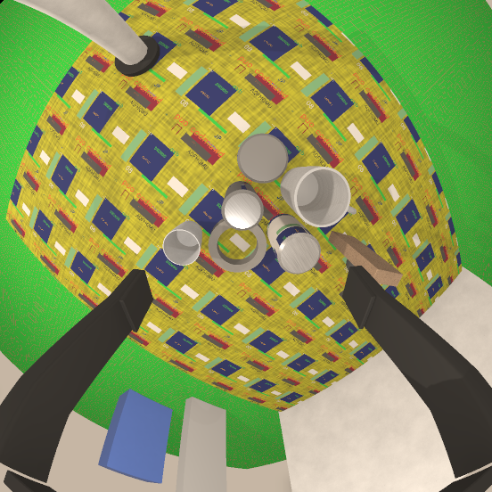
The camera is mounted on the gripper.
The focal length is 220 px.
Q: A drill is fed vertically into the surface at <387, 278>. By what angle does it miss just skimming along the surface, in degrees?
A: About 90 deg
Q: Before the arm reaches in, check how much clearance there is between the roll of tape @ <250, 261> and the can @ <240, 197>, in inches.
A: About 0.4 inches
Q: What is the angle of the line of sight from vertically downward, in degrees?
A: About 22 deg
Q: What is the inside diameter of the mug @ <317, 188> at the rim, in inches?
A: About 3.1 inches
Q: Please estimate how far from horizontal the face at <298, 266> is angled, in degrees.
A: About 0 deg
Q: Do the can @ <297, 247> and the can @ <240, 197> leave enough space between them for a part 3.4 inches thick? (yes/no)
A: No
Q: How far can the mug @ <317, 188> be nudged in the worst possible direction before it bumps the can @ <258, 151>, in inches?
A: About 0.3 inches
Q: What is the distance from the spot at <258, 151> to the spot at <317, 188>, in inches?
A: About 5.4 inches
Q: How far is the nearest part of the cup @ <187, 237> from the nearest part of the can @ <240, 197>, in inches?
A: About 2.5 inches
